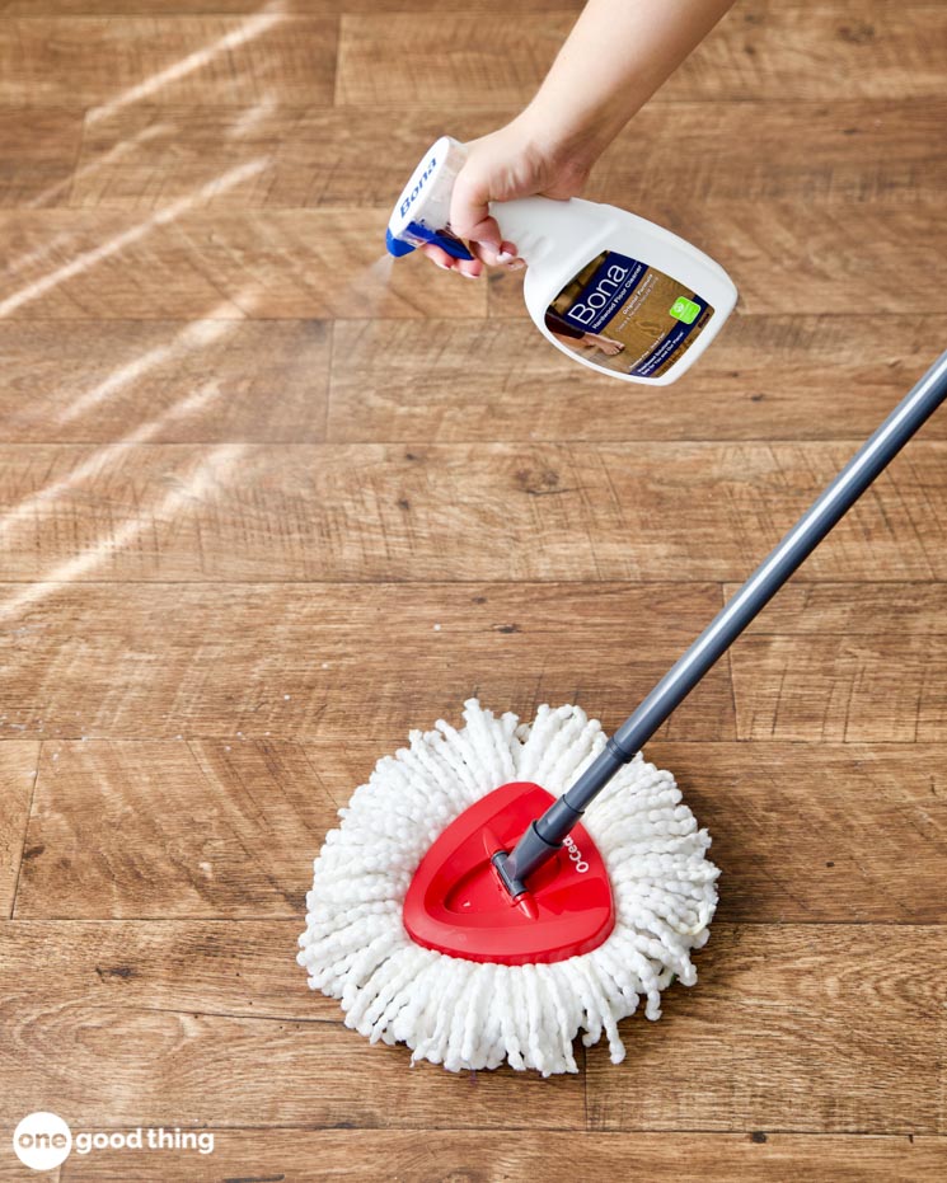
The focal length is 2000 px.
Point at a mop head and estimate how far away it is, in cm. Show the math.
Location: (504, 993)
Opposite edges: (301, 939), (706, 859)
Span in pixels = sqrt((706 - 301)^2 + (939 - 859)^2) = 413 px
Real span ≈ 34.0 cm
Depth = focal length * real span / span in pixels = 2000 * 34.0 / 413 = 164.6 cm
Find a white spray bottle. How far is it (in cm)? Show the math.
Location: (585, 273)
Opposite edges: (404, 187), (715, 334)
Span in pixels = sqrt((715 - 404)^2 + (334 - 187)^2) = 344 px
Real span ≈ 27.6 cm
Depth = focal length * real span / span in pixels = 2000 * 27.6 / 344 = 160.5 cm
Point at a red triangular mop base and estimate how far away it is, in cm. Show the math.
Location: (484, 904)
Opposite edges: (413, 881), (612, 899)
Span in pixels = sqrt((612 - 413)^2 + (899 - 881)^2) = 200 px
Real span ≈ 16.5 cm
Depth = focal length * real span / span in pixels = 2000 * 16.5 / 200 = 165.0 cm
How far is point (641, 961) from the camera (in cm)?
162.1
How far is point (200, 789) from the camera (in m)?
1.795
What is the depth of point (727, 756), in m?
1.818
